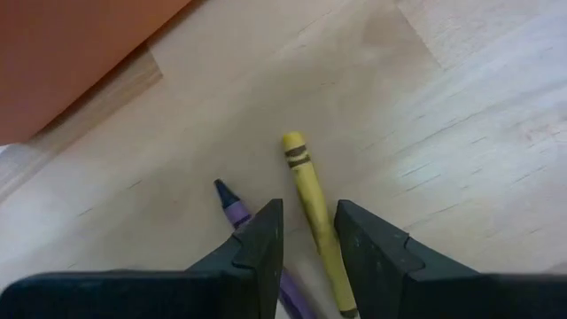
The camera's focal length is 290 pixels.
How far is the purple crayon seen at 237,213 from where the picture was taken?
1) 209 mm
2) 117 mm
2
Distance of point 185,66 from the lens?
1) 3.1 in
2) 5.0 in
2
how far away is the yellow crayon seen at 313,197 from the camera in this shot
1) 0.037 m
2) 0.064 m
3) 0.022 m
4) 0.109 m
4
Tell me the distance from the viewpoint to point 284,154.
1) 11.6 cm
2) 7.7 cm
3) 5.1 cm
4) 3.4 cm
1
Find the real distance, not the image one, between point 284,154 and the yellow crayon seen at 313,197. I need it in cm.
2.1 cm.
